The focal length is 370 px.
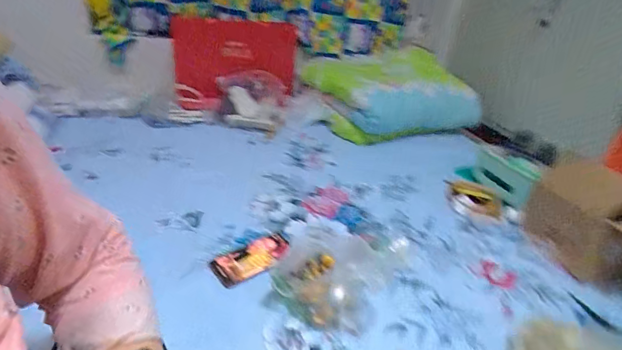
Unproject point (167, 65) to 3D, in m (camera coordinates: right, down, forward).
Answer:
(-0.508, -0.387, 1.314)

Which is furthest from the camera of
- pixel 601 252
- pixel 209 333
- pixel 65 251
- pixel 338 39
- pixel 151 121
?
pixel 338 39

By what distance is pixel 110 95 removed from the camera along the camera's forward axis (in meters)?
1.29

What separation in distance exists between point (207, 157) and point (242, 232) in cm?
42.2

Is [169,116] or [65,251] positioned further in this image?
[169,116]

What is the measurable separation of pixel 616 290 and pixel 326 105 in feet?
3.22

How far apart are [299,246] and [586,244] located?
593 millimetres

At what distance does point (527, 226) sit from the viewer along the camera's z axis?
3.032ft

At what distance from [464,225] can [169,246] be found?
0.70m

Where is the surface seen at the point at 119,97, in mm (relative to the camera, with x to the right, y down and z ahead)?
(-659, -266, 1274)

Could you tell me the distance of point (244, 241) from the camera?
0.78 meters

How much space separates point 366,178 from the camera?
3.511 ft

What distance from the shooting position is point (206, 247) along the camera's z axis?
0.76m

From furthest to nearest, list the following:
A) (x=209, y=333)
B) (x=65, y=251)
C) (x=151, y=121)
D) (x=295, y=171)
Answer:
(x=151, y=121) → (x=295, y=171) → (x=209, y=333) → (x=65, y=251)

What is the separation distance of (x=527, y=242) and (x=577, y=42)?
0.66 m

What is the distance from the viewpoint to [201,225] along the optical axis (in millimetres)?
818

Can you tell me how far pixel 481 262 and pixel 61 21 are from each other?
1.57m

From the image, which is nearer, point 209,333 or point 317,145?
point 209,333

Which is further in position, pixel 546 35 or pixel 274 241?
pixel 546 35

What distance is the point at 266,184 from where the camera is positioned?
1010 mm

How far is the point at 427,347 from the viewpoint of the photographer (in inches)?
24.57

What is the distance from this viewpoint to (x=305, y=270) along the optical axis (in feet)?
2.31

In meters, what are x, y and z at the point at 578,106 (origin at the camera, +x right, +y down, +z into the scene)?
(0.899, -0.231, 1.244)
